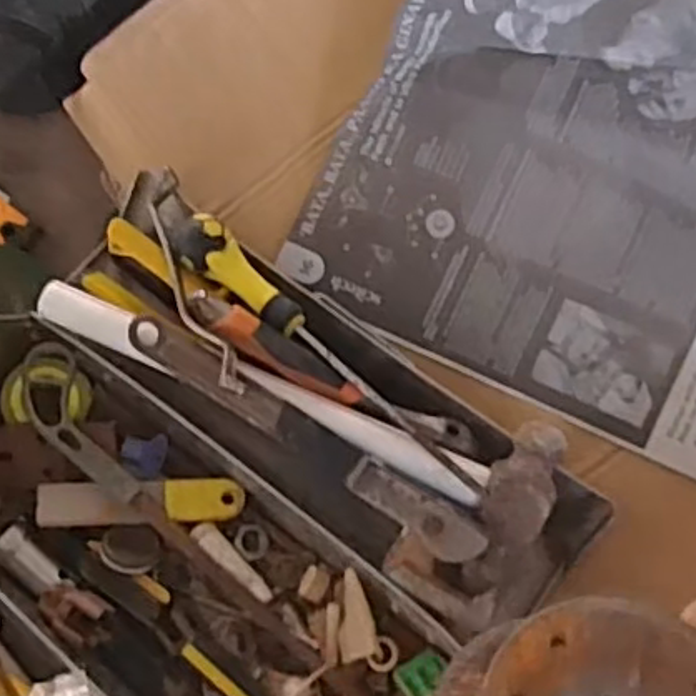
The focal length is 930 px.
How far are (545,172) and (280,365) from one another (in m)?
0.22

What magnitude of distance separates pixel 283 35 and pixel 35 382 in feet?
0.95

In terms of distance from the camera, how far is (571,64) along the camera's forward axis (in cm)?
63.1

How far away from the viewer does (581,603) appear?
335 mm

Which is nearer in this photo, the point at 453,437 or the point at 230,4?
the point at 453,437

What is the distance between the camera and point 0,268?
670mm

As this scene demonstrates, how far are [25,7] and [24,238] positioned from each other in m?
0.17

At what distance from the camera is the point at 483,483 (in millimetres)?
549

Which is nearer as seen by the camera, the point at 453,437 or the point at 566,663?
the point at 566,663

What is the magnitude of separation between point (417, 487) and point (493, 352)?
0.387ft

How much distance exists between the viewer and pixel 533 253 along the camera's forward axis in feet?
2.02

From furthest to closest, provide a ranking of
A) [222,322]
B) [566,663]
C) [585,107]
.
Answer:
[585,107] → [222,322] → [566,663]

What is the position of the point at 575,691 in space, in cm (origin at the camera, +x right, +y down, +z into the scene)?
(7.9, 12.0, 33.4)

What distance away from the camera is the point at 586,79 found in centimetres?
62.8

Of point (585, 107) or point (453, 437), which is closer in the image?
point (453, 437)

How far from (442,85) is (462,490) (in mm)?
268

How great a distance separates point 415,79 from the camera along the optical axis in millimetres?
623

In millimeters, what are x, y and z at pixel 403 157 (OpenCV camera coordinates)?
(37, -128, 624)

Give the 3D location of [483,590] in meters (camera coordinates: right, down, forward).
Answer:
(0.078, 0.141, 0.551)

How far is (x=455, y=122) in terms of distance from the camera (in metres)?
0.62

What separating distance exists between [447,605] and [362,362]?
0.15 meters

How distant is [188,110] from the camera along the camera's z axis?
64.7cm

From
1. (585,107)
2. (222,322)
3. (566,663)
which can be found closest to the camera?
(566,663)
